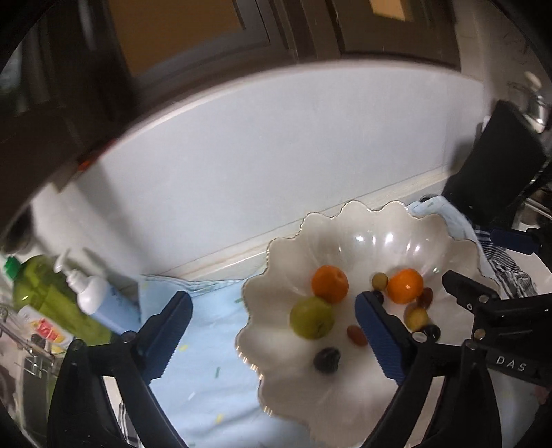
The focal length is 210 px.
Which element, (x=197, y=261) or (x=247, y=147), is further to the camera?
(x=197, y=261)

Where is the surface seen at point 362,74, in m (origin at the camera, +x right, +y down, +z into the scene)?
(0.100, -0.182, 0.174)

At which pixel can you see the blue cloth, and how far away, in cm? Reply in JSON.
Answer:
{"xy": [206, 348], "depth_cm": 24.1}

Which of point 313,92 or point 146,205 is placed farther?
point 146,205

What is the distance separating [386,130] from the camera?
22.9cm

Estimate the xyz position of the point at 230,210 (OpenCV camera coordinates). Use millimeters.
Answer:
(-52, -29, 251)

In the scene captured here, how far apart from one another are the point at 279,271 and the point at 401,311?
0.516 feet

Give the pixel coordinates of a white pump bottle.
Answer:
(86, 293)

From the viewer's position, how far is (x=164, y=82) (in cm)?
23.4

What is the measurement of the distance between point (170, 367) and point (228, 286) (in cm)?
15.0

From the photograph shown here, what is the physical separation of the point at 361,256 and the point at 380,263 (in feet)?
0.09

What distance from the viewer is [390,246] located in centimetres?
25.2

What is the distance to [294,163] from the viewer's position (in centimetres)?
23.3

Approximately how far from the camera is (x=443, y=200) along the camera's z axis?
263 mm

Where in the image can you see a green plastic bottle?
(51,293)

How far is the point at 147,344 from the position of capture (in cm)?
6.4

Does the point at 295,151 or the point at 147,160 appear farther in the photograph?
the point at 295,151

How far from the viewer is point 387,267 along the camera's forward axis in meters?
0.25

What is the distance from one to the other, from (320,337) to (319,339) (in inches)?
0.56

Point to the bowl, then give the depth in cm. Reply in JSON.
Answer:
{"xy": [348, 396], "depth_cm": 15.6}

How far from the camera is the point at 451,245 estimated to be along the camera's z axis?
0.19 metres
